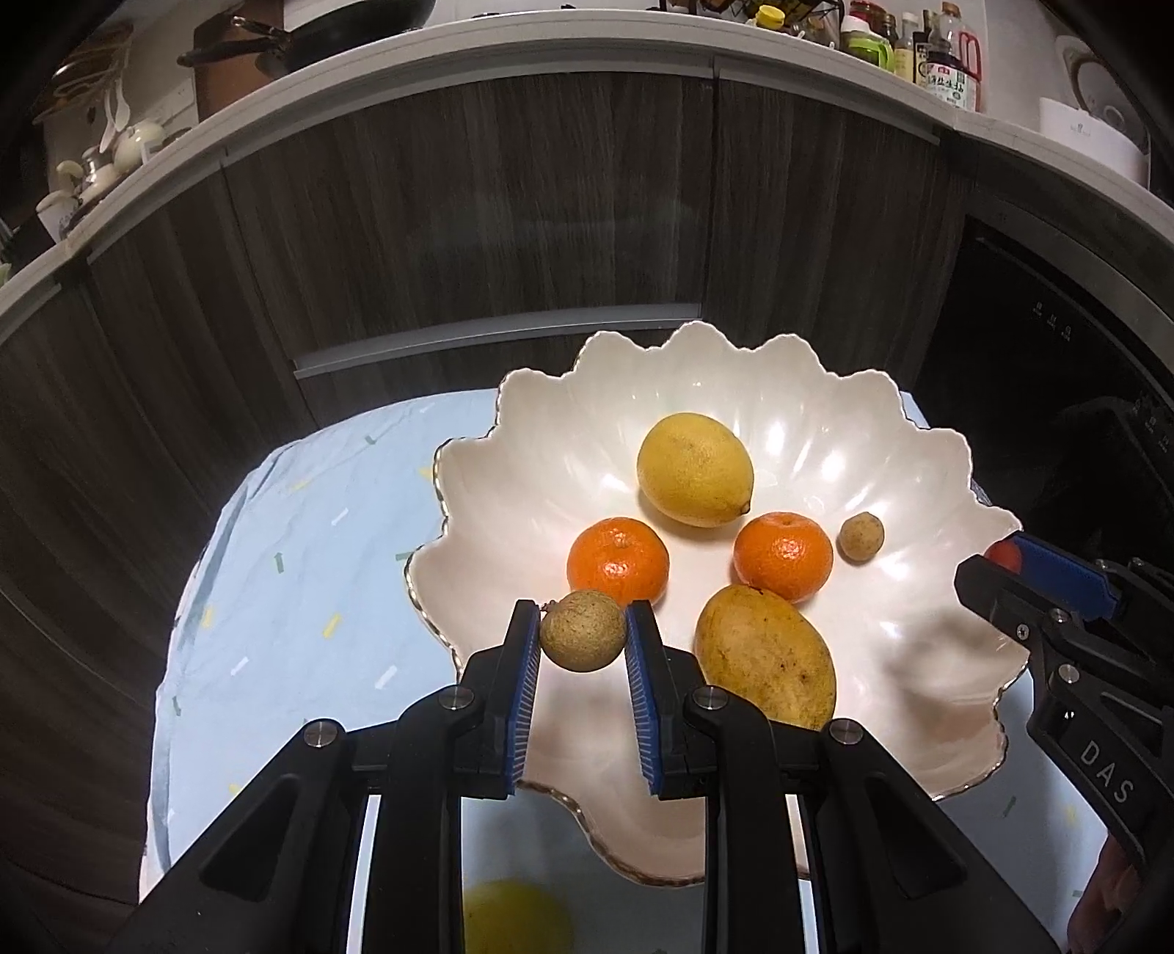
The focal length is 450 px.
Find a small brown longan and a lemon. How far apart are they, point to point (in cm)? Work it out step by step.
Small brown longan: at (861, 538), depth ≈ 19.9 cm
Lemon: at (693, 469), depth ≈ 20.2 cm
Offset in the image plane ≈ 10.0 cm
Depth offset = 20.2 - 19.9 = 0.3 cm
Total distance = sqrt(offset in the image plane^2 + depth offset^2) = sqrt(10.0^2 + 0.3^2) = 10.0 cm
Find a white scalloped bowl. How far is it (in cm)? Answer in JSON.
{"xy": [916, 469], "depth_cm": 20.6}
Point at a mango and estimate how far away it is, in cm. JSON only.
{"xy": [764, 664], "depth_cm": 14.9}
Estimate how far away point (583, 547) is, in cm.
19.1
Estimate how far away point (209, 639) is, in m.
0.19
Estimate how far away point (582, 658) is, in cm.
10.6
